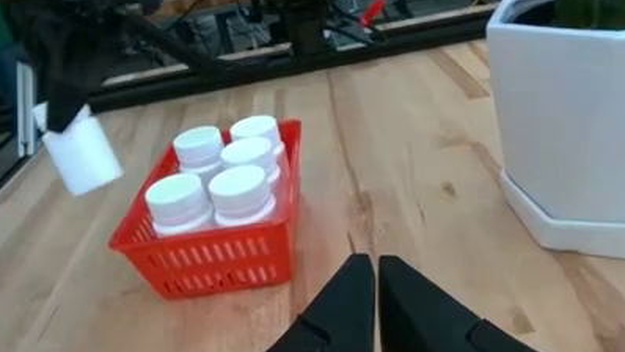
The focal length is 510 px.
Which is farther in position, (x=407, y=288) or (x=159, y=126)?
(x=159, y=126)

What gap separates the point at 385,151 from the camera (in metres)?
0.470

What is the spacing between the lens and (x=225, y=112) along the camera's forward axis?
0.646 meters

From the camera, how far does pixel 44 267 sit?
412mm

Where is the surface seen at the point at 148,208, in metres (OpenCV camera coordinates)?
(-0.099, 0.020, 0.315)

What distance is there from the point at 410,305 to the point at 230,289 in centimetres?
27.4

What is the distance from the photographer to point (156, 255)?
1.022 ft

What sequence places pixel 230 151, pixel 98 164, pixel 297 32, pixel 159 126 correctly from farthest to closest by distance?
pixel 297 32 > pixel 159 126 > pixel 98 164 > pixel 230 151

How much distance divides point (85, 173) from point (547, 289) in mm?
327

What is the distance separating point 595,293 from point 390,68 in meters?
0.447

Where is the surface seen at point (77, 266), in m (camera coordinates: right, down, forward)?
(-0.184, 0.071, 0.405)

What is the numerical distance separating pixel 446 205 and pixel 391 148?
0.110 meters

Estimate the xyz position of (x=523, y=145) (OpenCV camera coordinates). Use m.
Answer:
(0.129, -0.019, 0.306)

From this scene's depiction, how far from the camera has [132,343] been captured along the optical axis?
317 mm

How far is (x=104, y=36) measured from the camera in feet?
1.209

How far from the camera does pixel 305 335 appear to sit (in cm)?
6.9

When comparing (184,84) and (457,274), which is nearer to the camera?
(457,274)

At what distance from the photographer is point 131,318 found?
338mm

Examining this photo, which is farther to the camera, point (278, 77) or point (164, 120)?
point (278, 77)

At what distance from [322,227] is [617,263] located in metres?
0.198

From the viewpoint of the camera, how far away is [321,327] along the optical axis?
0.231ft

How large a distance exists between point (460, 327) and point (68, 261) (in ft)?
1.336

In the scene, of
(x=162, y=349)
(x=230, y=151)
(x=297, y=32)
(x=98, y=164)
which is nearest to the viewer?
(x=162, y=349)
